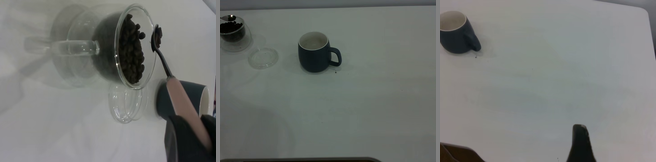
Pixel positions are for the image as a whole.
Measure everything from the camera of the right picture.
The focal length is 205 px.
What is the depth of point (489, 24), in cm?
64.8
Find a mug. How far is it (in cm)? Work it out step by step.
Position in the image: (456, 32)
Endpoints: (460, 12), (460, 53)
Size in the image = 53 - 12 = 41 px
Physical size ≈ 10.9 cm
Depth = focal length · physical size / size in the image = 205 · 10.9 / 41 = 54.5 cm
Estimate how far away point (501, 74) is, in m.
0.554
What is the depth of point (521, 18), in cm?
66.9
